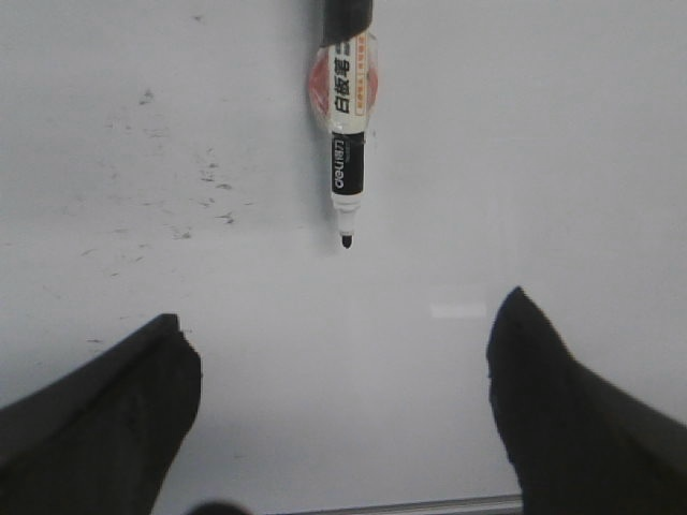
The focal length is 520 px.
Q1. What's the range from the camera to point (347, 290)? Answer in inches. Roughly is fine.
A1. Approximately 11in.

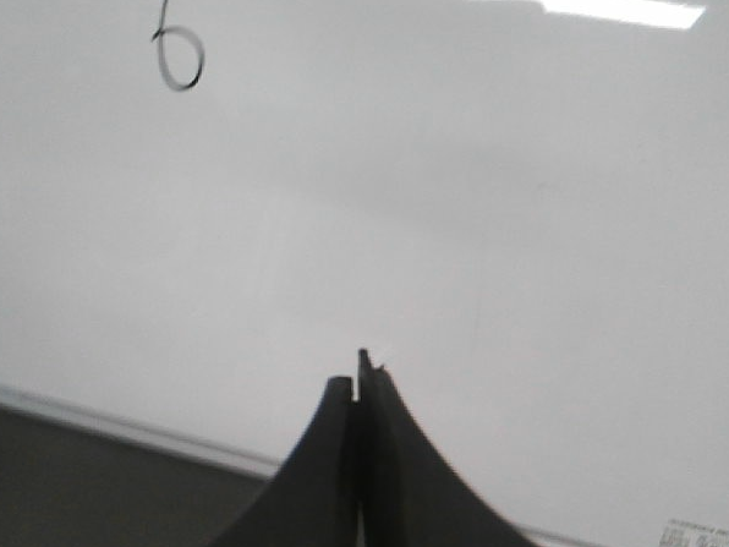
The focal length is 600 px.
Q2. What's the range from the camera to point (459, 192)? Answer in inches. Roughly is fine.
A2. Approximately 15in.

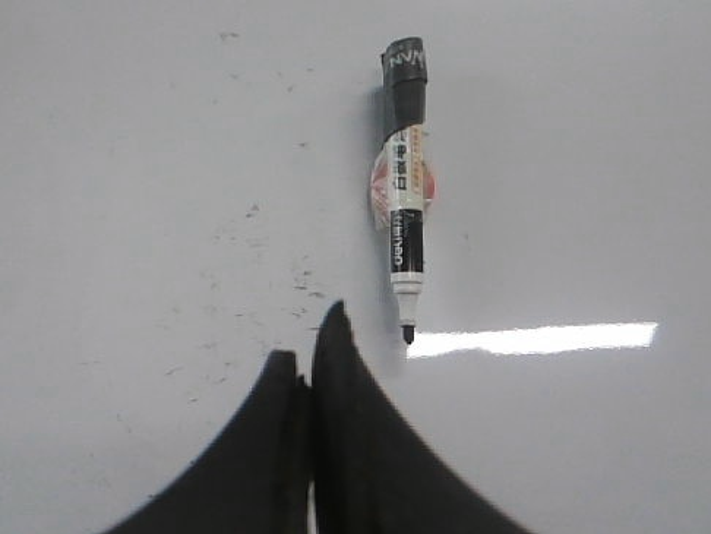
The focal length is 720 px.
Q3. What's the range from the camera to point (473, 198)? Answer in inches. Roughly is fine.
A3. Approximately 13in.

